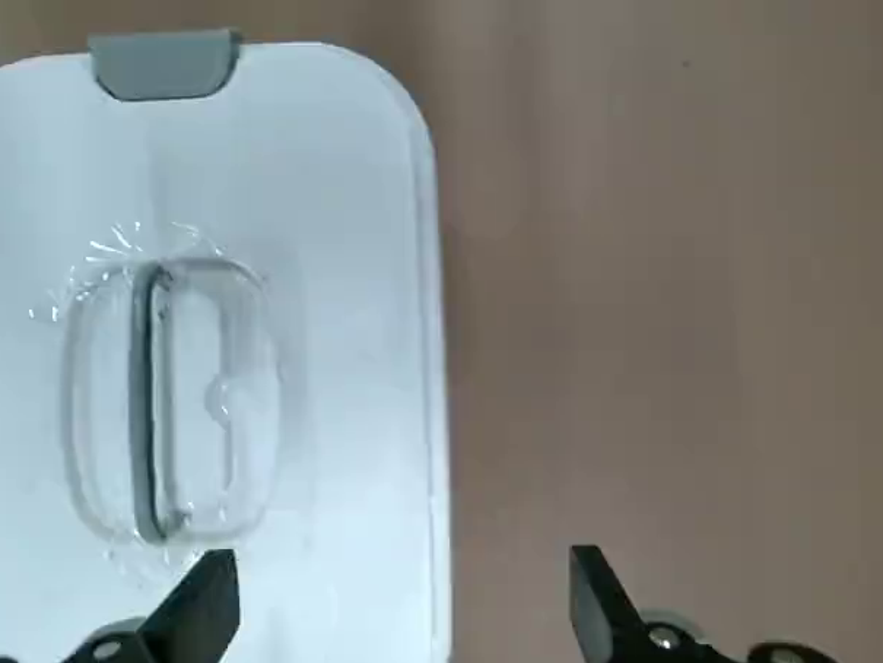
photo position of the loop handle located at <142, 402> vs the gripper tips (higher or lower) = Higher.
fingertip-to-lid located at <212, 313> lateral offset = Left 9.6 centimeters.
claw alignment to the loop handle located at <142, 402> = Left 12.3 centimeters, up 2.2 centimeters.
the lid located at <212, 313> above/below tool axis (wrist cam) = Up 6.1 centimeters.
